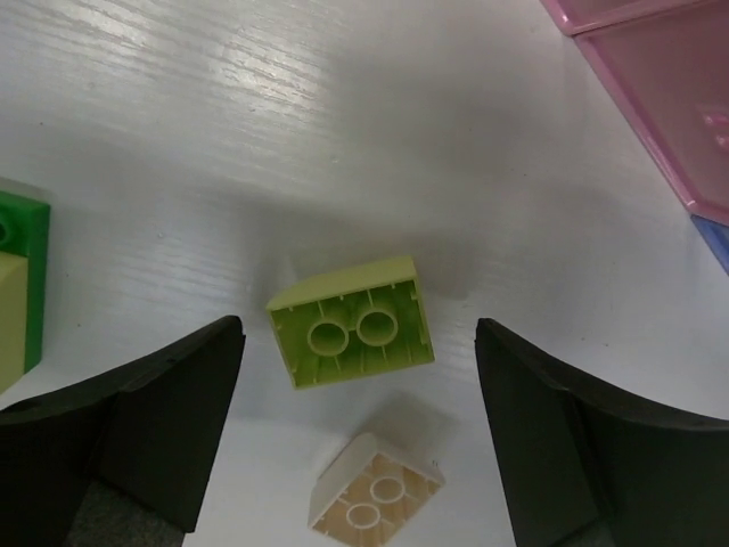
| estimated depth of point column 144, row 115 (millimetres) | 135 |
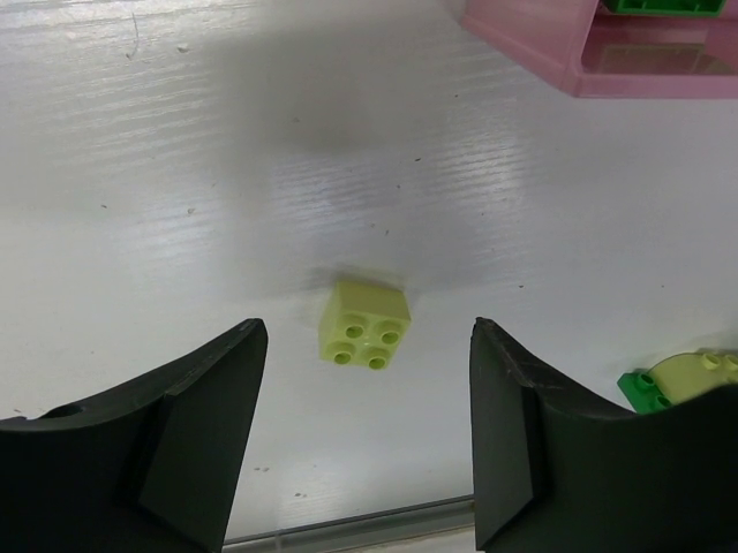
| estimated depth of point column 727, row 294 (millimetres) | 235 |
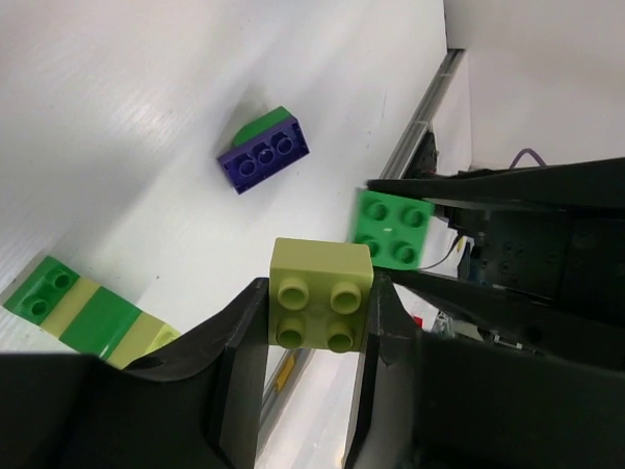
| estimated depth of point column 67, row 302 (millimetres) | 207 |
